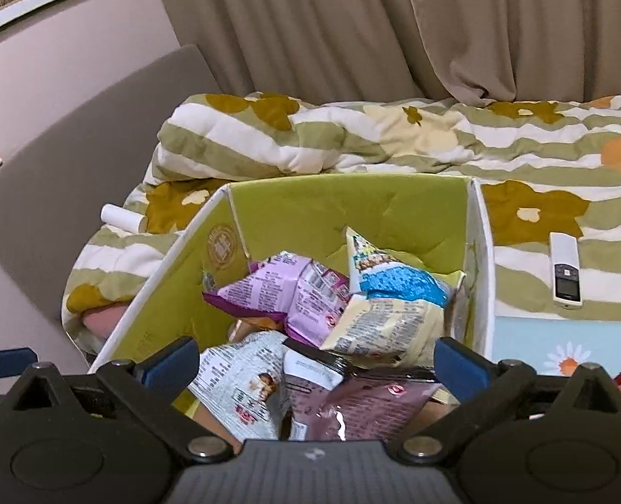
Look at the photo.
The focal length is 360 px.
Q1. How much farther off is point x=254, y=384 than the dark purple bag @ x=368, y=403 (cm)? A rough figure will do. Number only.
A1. 4

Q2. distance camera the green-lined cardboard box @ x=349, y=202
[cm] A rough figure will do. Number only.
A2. 34

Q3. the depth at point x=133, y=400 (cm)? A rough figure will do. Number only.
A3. 7

